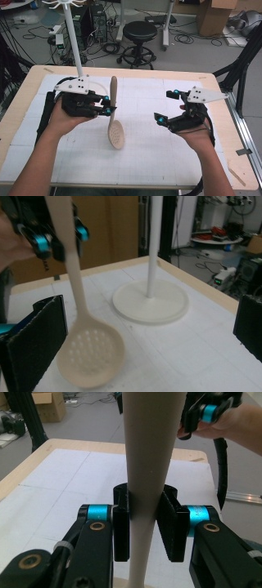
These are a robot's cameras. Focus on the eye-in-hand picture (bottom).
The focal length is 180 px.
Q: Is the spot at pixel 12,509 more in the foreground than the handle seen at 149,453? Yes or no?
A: no
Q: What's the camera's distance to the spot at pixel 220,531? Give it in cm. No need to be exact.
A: 7 centimetres
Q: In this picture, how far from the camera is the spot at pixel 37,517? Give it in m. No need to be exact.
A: 0.38 metres
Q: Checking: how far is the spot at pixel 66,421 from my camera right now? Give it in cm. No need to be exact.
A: 238 centimetres
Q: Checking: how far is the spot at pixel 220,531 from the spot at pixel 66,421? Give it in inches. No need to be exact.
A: 105 inches
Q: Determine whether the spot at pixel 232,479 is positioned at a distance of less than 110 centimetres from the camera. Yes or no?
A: no
